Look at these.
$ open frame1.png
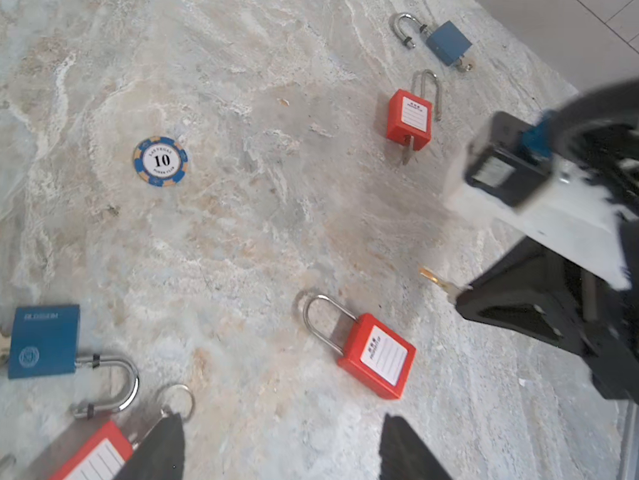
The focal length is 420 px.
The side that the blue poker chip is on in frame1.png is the left.
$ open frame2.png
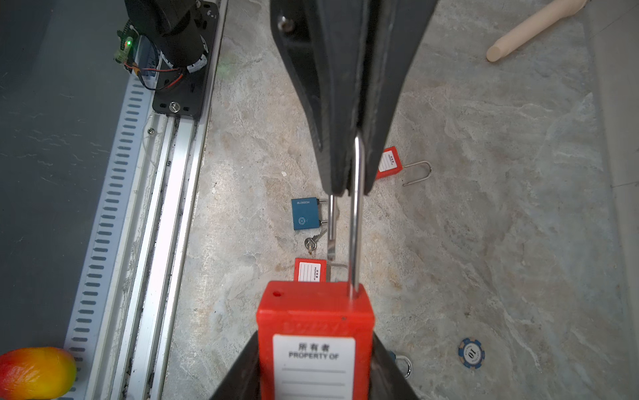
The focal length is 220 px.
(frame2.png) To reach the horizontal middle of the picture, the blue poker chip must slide left.
